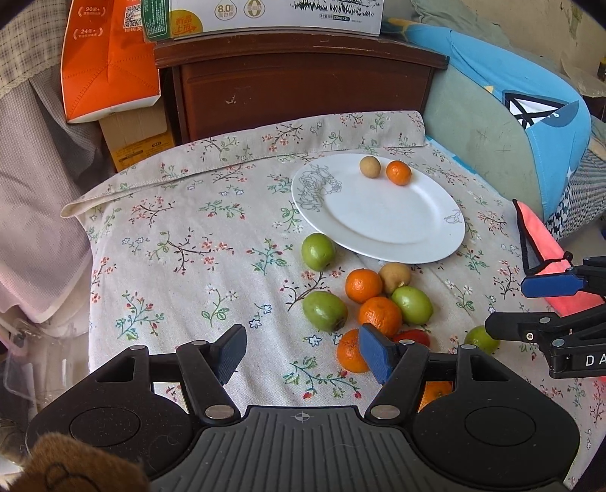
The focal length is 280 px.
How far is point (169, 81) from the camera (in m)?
0.31
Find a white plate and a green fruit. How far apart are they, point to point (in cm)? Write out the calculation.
White plate: pixel (379, 219), depth: about 29.3 cm
Green fruit: pixel (325, 310), depth: about 19.7 cm
Difference across the image: about 10.3 cm
Depth difference = 29.3 - 19.7 = 9.6 cm
Total distance = sqrt(difference across the image^2 + depth difference^2) = sqrt(10.3^2 + 9.6^2) = 14.1 cm
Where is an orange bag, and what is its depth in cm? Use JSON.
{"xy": [110, 74], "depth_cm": 28.0}
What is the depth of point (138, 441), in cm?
4.3
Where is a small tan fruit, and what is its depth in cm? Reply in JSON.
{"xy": [396, 275], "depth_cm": 22.0}
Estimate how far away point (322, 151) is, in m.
0.40
